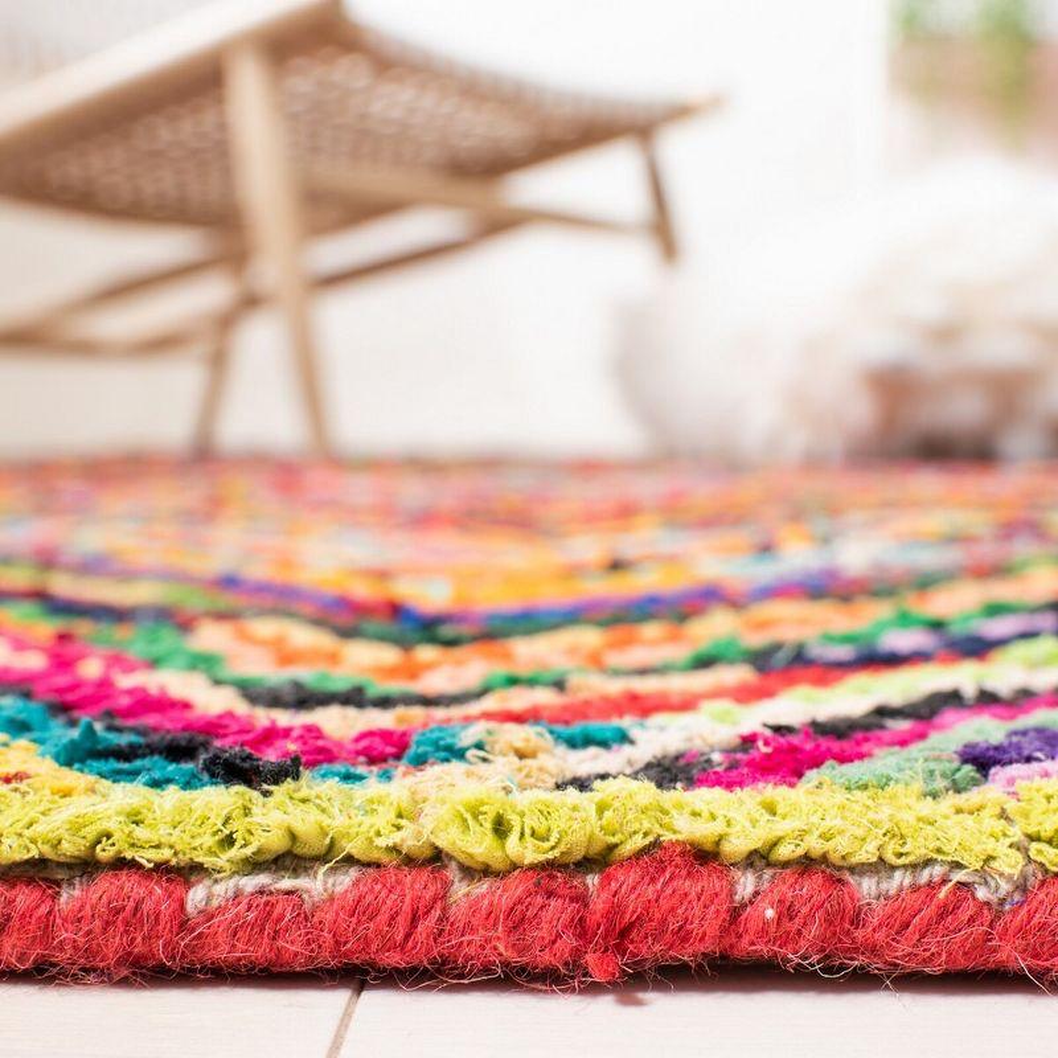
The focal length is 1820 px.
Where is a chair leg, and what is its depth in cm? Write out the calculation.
Position in the image: (271, 212)
Opposite edges: (240, 45), (323, 454)
Span in pixels = √((323 − 240)² + (454 − 45)²) = 417 px
Actual span ≈ 35.0 cm
Depth = focal length × actual span / span in pixels = 1820 × 35.0 / 417 = 152.8 cm
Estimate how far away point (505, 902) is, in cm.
66.4
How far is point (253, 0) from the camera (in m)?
1.485
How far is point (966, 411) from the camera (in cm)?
160.2
